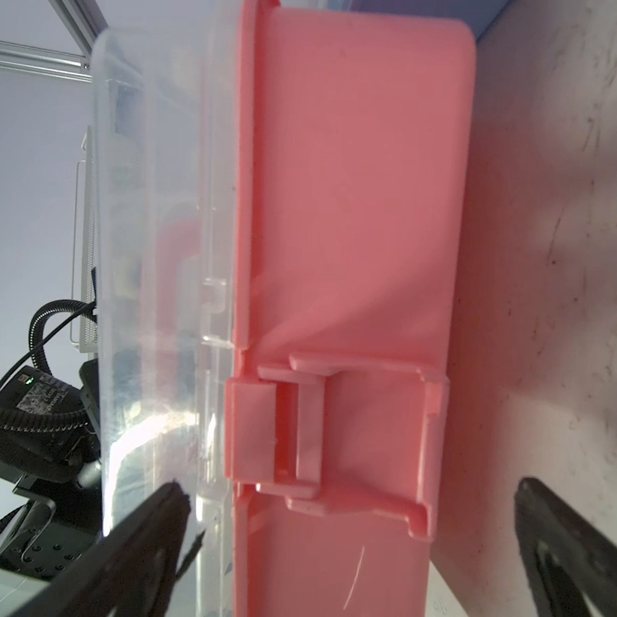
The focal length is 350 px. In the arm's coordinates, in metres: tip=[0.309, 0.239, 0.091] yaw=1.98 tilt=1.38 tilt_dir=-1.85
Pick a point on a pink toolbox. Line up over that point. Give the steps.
Pink toolbox: at (282, 138)
Where the gripper would land: (348, 500)
Error right in the image ≈ 0.018 m, ignoring height (the point only appears left of the landing spot because of the viewpoint)
Error up in the image ≈ 0.088 m
Image right, in the arm's axes = (cos(yaw), sin(yaw)) = (cos(1.98), sin(1.98)) = (-0.398, 0.917)
Image up, in the arm's axes = (-sin(yaw), cos(yaw)) = (-0.917, -0.398)
Move = error right × image right + error up × image up = 0.018 × (-0.398, 0.917) + 0.088 × (-0.917, -0.398) = (-0.088, -0.019) m
Goal = tip + move = (0.309, 0.239) + (-0.088, -0.019) = (0.221, 0.220) m
Length of the move = √((-0.088)² + (-0.019)²) = 0.090 m
Lined up before the move (within 0.02 m)? 0.090 ≥ 0.02, so no
